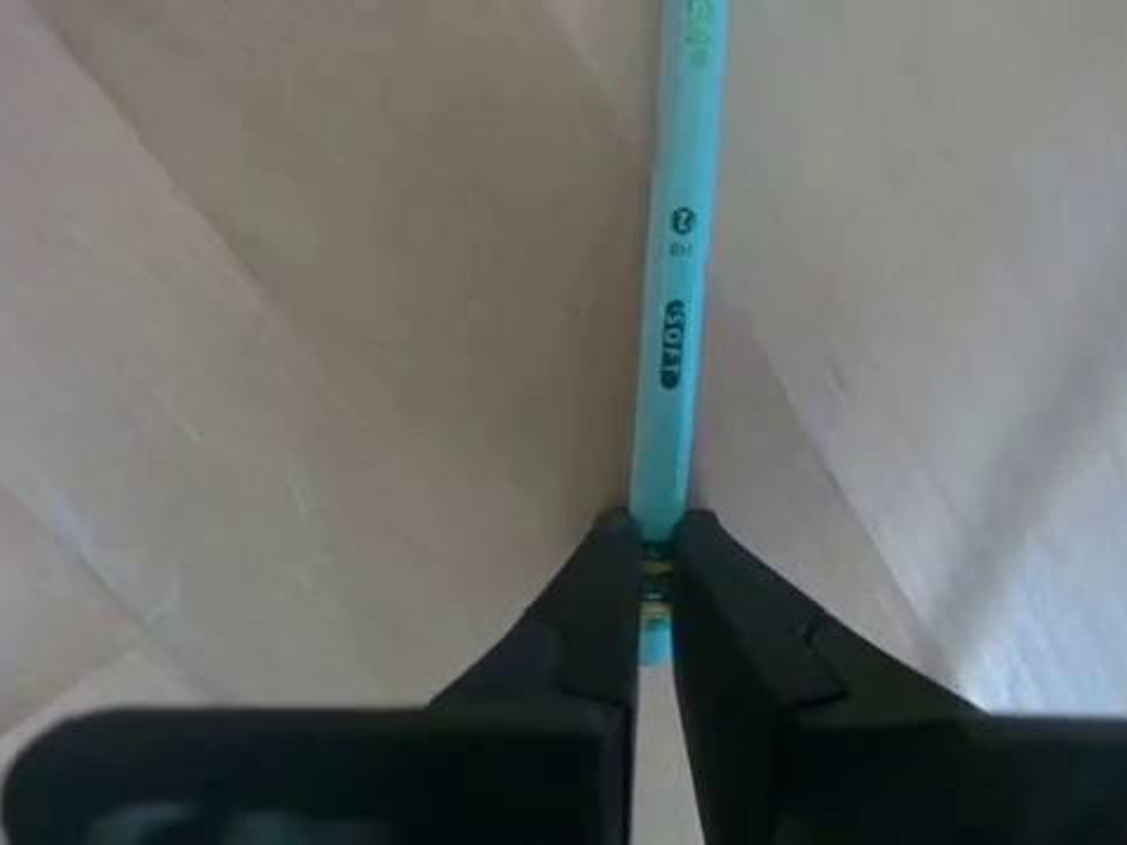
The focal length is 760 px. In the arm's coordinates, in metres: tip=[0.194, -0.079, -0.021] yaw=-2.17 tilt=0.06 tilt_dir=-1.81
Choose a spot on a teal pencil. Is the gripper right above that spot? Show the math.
Teal pencil: pixel (660, 480)
Going straight down, the gripper lands at: (652, 553)
Error right in the image ≈ -0.001 m
Error up in the image ≈ 0.016 m
Image right, in the arm's axes = (cos(yaw), sin(yaw)) = (cos(-2.17), sin(-2.17)) = (-0.564, -0.826)
Image up, in the arm's axes = (-sin(yaw), cos(yaw)) = (0.826, -0.564)
Move = error right · image right + error up · image up = -0.001 · (-0.564, -0.826) + 0.016 · (0.826, -0.564) = (0.014, -0.008) m
Target = tip + move = (0.194, -0.079) + (0.014, -0.008) = (0.208, -0.087) m
Length of the move = √(0.014² + (-0.008)²) = 0.016 m
Lined up (within 0.02 m)? 0.016 < 0.02, so yes
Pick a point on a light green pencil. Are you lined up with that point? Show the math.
Light green pencil: pixel (677, 259)
Going straight down, the gripper lands at: (652, 553)
Error right in the image ≈ 0.000 m
Error up in the image ≈ 0.042 m
Image right, in the arm's axes = (cos(yaw), sin(yaw)) = (cos(-2.17), sin(-2.17)) = (-0.564, -0.826)
Image up, in the arm's axes = (-sin(yaw), cos(yaw)) = (0.826, -0.564)
Move = error right · image right + error up · image up = 0.000 · (-0.564, -0.826) + 0.042 · (0.826, -0.564) = (0.035, -0.024) m
Target = tip + move = (0.194, -0.079) + (0.035, -0.024) = (0.229, -0.103) m
Length of the move = √(0.035² + (-0.024)²) = 0.042 m
Lined up (within 0.02 m)? 0.042 ≥ 0.02, so no
